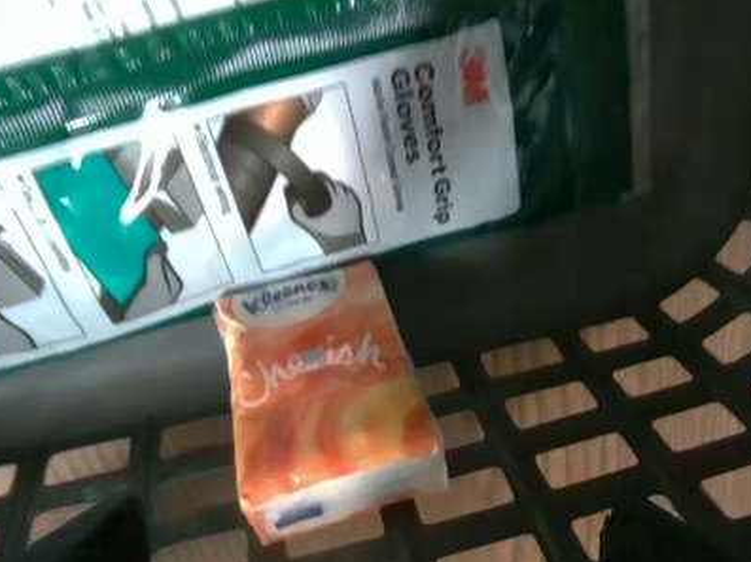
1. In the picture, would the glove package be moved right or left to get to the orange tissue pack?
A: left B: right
B: right
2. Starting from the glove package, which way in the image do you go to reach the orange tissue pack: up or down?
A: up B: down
B: down
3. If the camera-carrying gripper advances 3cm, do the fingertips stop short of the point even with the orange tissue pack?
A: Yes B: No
A: Yes
